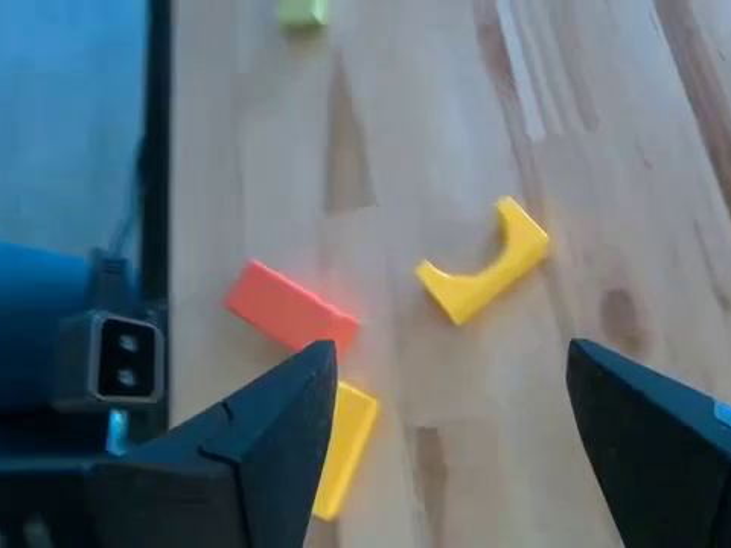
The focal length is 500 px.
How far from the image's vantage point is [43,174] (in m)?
1.486

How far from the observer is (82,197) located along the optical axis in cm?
142.0

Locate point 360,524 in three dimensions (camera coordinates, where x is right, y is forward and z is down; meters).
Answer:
(-0.002, 0.242, 0.123)

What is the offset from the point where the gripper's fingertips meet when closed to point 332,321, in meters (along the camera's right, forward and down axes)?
(-0.036, 0.136, 0.005)

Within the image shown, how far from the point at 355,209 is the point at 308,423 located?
0.215m

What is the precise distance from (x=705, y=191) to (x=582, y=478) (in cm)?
15.9

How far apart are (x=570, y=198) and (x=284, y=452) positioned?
0.230 meters

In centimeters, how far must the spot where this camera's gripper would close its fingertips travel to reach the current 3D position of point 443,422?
14.9

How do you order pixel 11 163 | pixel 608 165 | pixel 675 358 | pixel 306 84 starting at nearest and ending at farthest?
pixel 675 358 → pixel 608 165 → pixel 306 84 → pixel 11 163

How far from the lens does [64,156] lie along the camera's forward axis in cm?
148.6

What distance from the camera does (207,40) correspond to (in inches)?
14.20

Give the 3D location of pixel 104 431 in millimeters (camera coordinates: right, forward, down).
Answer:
(-145, 289, 88)

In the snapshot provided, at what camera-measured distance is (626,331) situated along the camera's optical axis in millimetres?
232

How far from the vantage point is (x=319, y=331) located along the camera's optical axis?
0.800ft

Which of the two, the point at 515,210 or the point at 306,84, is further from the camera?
the point at 306,84

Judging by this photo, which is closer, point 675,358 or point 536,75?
point 675,358

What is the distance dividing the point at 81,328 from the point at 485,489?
0.211 metres

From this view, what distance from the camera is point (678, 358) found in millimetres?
222

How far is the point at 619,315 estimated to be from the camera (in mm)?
235

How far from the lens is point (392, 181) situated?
0.289 m

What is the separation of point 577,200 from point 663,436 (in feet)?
0.692

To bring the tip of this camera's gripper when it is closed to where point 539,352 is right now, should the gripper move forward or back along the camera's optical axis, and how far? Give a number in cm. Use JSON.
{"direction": "forward", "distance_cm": 13.3}

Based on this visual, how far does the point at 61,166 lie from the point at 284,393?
166.4cm

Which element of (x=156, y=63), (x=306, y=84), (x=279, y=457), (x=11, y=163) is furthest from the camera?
(x=11, y=163)

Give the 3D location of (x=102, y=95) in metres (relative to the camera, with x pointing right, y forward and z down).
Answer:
(-0.766, 1.516, -0.526)

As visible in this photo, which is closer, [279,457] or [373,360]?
[279,457]

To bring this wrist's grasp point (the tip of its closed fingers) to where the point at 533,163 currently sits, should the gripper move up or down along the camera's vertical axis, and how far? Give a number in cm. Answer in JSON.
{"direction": "up", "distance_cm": 8.0}
